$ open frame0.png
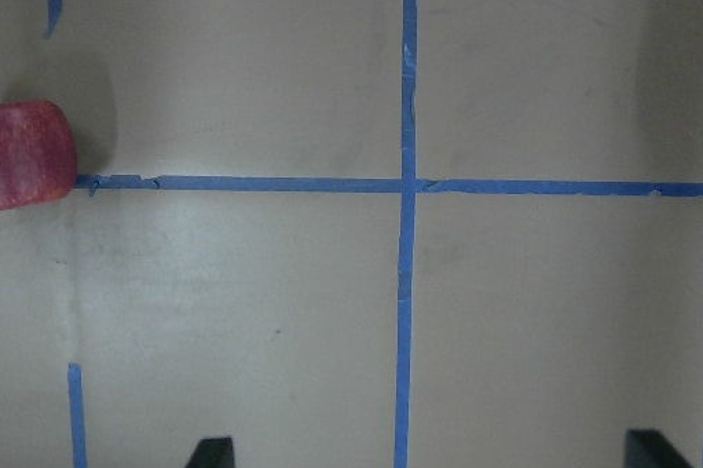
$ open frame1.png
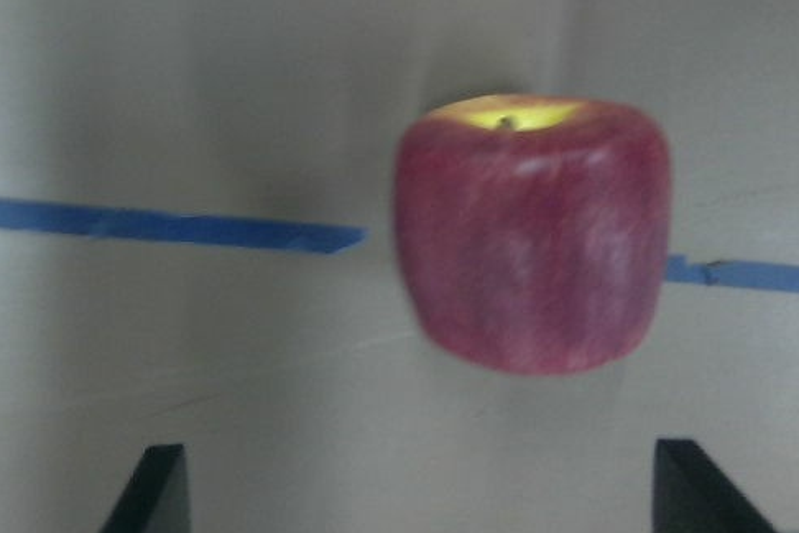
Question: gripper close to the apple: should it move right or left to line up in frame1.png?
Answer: right

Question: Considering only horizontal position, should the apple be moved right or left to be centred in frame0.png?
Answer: right

